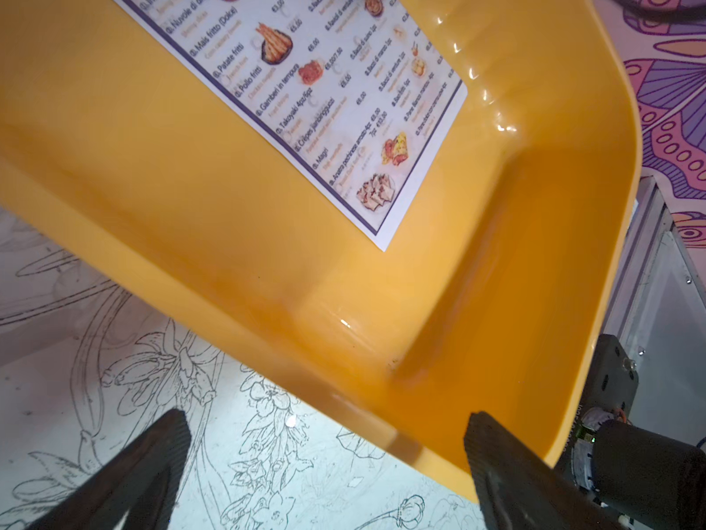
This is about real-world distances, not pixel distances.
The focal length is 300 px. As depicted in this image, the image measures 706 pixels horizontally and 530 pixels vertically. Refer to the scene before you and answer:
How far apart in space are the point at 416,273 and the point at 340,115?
103 mm

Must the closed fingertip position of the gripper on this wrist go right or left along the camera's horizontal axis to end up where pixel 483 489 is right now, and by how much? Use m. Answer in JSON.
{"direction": "right", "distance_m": 0.045}

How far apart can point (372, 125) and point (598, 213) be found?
0.475 feet

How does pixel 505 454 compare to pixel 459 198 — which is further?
pixel 459 198

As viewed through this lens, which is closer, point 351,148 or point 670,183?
point 351,148

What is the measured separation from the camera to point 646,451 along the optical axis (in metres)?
0.242

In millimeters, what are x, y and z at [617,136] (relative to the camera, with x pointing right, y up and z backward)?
(171, 79, -206)

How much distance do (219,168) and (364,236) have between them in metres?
0.086

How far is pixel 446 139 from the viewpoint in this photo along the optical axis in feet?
0.703

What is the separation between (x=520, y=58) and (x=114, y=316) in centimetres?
29.1

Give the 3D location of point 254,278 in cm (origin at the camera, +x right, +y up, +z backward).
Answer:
(-5.0, -0.6, -14.6)

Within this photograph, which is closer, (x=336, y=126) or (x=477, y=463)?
(x=477, y=463)

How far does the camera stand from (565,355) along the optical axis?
161 mm

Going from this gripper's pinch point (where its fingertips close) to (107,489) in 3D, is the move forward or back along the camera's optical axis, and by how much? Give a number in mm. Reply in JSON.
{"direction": "back", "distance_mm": 35}

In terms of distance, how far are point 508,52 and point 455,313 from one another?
179 millimetres

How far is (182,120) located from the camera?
0.131 m

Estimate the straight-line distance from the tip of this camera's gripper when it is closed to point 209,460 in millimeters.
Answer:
82

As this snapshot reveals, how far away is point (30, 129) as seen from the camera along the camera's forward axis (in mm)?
104

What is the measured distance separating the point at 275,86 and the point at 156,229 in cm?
9.1

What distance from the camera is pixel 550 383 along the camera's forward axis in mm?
157

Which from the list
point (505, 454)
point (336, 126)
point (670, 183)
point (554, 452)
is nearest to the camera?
point (505, 454)

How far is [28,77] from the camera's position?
0.103 meters

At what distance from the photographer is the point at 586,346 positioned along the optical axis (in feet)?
0.519

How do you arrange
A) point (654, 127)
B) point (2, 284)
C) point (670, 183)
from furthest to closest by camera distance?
point (670, 183) > point (654, 127) > point (2, 284)

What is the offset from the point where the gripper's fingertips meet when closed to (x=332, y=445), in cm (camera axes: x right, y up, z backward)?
(-0.5, -4.6, -7.2)

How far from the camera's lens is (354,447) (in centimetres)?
17.5

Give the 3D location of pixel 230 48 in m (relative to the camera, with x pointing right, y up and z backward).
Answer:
(-0.061, 0.101, -0.142)
